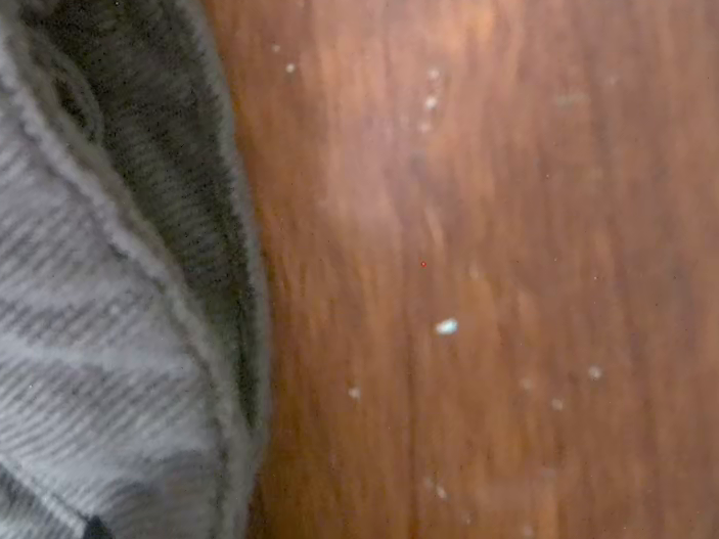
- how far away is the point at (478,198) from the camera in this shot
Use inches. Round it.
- 3 inches
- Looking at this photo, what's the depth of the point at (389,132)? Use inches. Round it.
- 3 inches
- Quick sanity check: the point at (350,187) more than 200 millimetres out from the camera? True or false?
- False
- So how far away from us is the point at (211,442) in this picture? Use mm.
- 81 millimetres
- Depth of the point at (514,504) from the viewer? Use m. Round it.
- 0.08 metres
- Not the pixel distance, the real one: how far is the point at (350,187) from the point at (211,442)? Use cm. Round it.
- 3 centimetres
